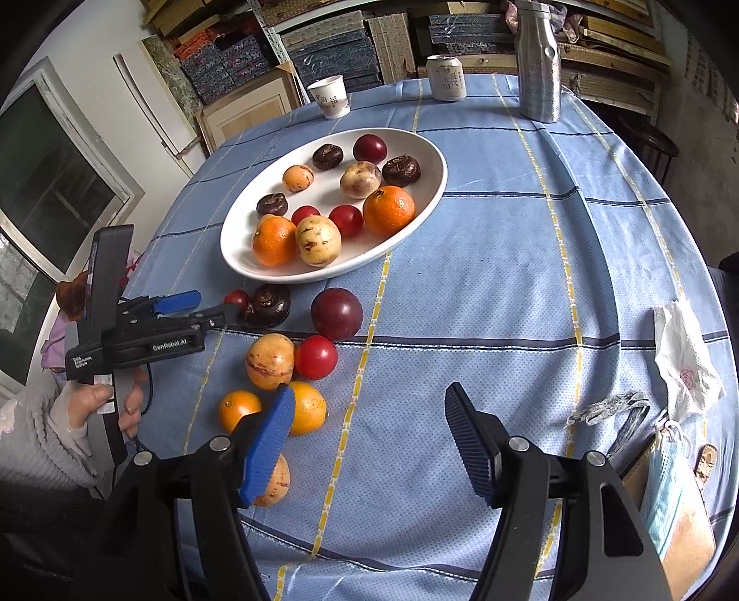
[request] What is the distance between point (240, 504) and point (524, 324), measured point to point in inches?
[reply] 7.7
[request] What is the distance between point (585, 282) and point (403, 469), measured point to point in inches?
[reply] 7.8
[request] What is the distance between point (596, 229) and point (503, 249), measured point to point in inches?
[reply] 3.8
